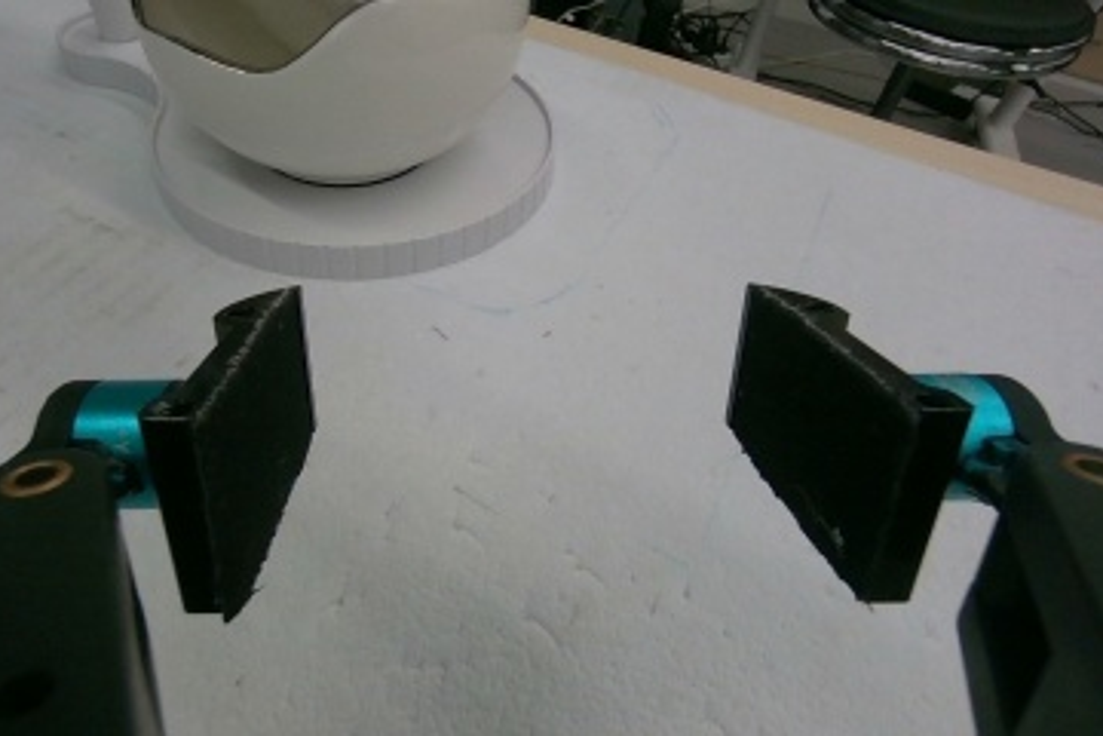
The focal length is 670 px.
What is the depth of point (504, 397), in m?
0.205
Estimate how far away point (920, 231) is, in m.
0.272
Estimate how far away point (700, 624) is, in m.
0.162
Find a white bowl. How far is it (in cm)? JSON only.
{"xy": [341, 87], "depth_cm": 19.4}
